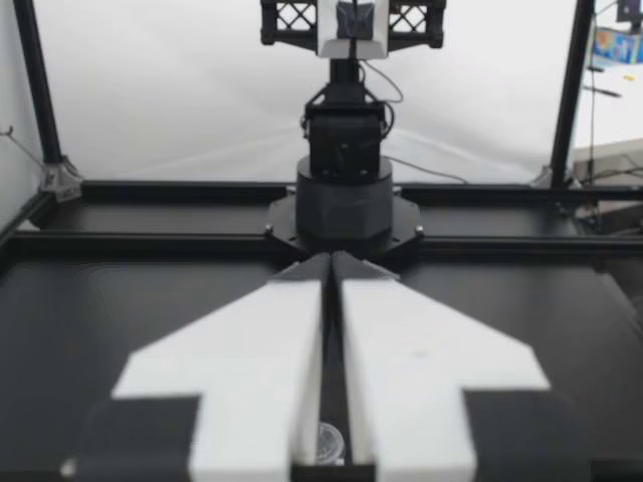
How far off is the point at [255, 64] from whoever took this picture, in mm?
995 mm
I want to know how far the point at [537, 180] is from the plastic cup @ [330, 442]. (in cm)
59.3 cm
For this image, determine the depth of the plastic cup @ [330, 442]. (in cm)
45.7 cm
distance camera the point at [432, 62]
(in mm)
945 mm
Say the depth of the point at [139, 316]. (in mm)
649 mm
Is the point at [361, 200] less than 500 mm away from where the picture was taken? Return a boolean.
false
